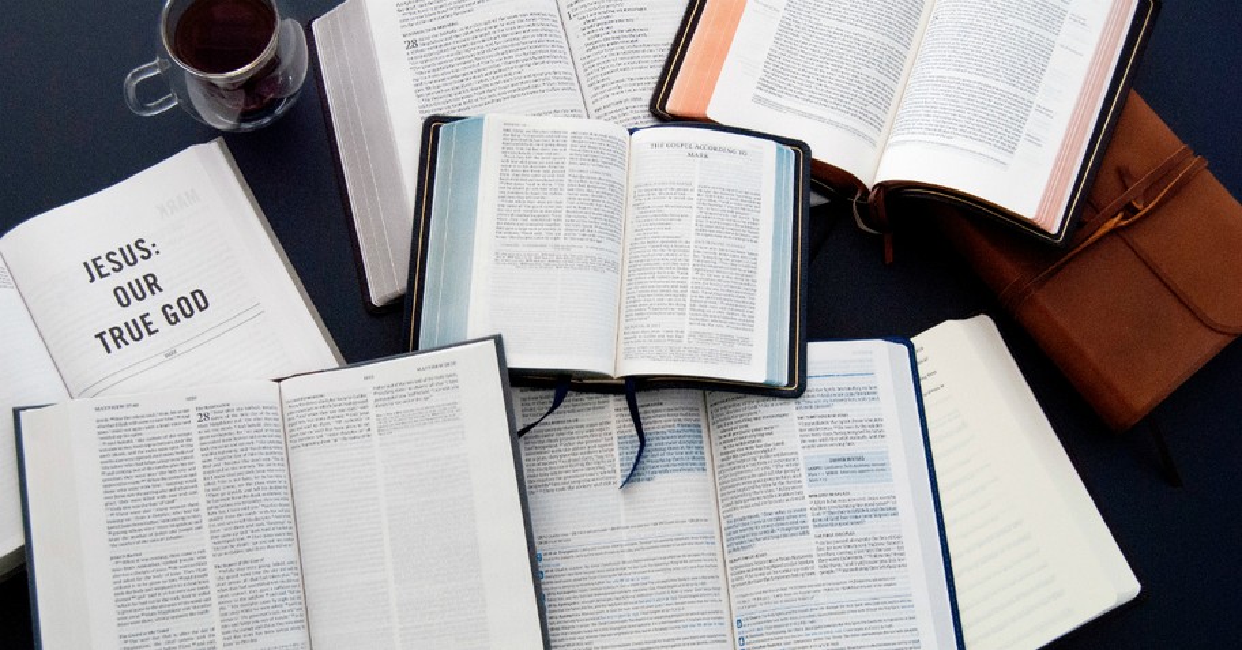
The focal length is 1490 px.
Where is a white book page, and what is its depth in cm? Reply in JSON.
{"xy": [549, 241], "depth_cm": 97.0}
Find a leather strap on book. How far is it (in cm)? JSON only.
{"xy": [1120, 217], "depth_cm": 97.6}
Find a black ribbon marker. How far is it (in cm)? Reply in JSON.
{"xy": [638, 425], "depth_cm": 96.9}
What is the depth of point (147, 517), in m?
0.93
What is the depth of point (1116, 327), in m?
0.97
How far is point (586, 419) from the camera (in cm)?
98.4
